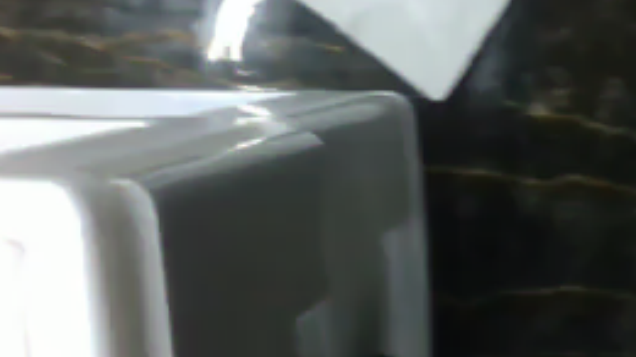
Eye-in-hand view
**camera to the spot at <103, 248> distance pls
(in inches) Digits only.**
8.6

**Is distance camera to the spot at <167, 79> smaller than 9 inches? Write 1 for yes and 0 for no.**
0

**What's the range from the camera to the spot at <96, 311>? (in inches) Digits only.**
8.6

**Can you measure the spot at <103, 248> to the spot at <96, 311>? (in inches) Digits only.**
0.5

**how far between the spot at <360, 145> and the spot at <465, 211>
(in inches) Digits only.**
2.5

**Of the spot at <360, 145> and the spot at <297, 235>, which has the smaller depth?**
spot at <297, 235>

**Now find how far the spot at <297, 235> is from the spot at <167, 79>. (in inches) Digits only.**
6.0

